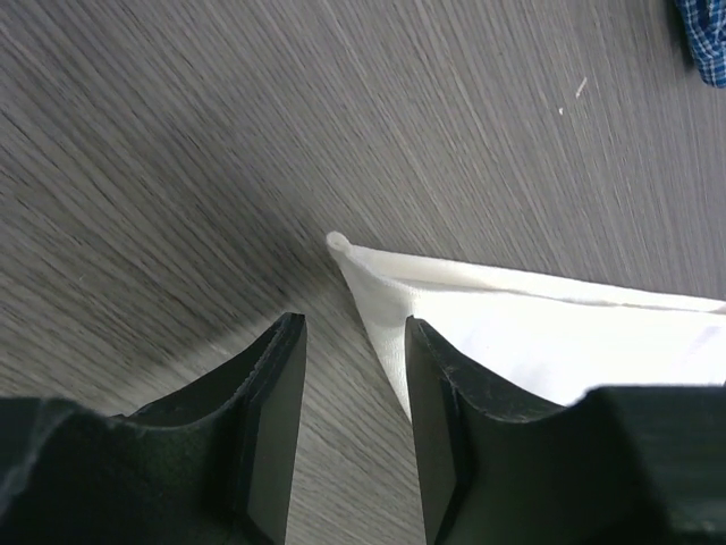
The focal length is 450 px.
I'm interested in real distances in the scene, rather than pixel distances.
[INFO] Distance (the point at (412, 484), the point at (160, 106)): 19.7 cm.
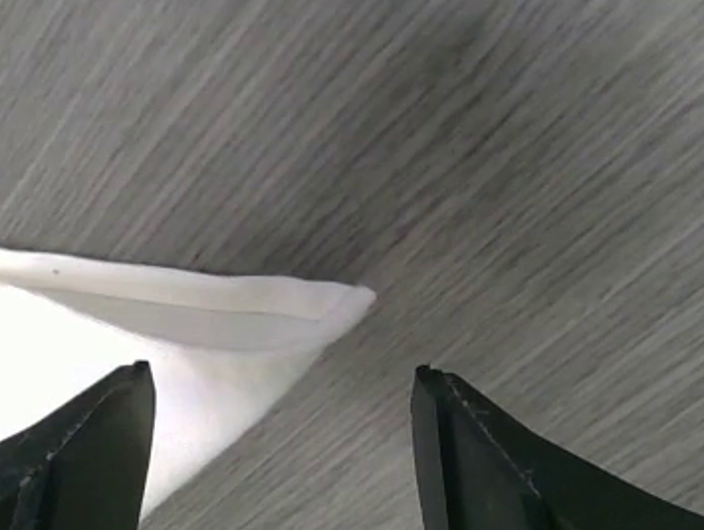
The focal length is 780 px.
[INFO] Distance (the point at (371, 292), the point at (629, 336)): 5.6 cm.
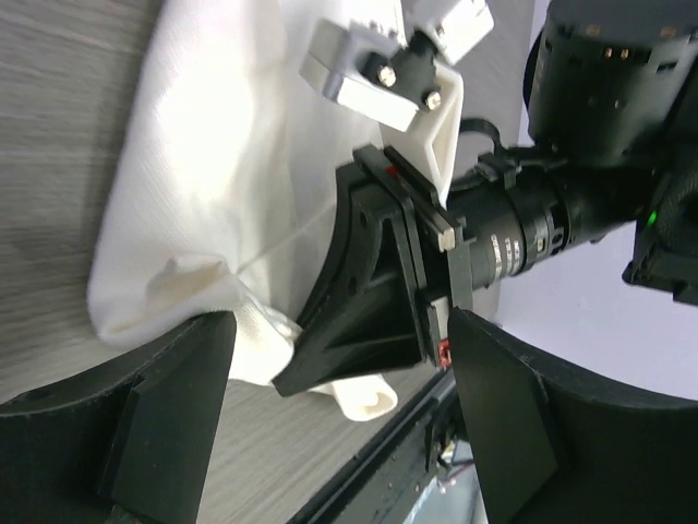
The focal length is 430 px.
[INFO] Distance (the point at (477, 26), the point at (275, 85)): 10.3 cm.
